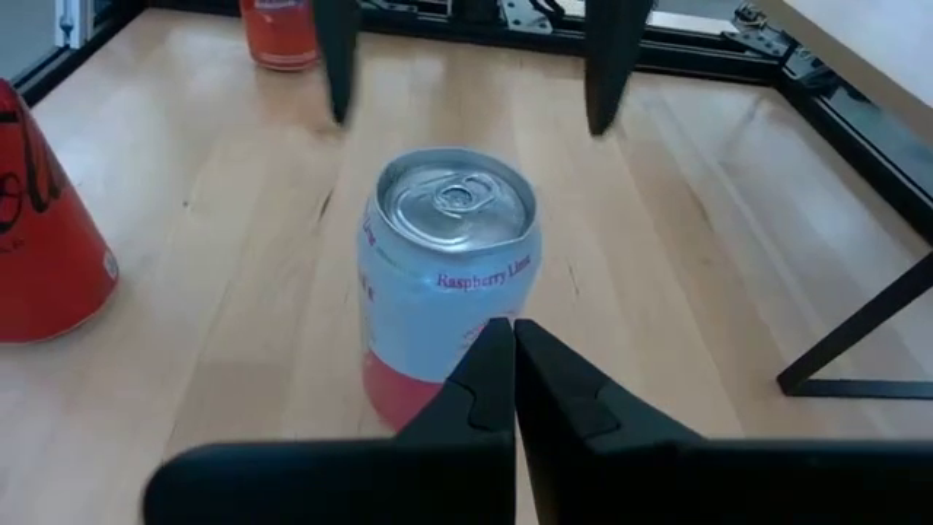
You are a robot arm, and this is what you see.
<question>How far does the hand have to reach forward to get level with the red can located at column 56, row 260?</question>
<answer>9.8 centimeters</answer>
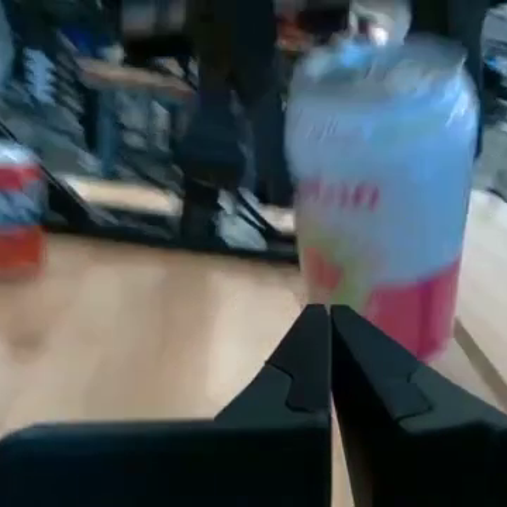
<question>How far does the hand have to reach forward to get level with the can located at column 383, row 107?</question>
<answer>4.6 centimeters</answer>
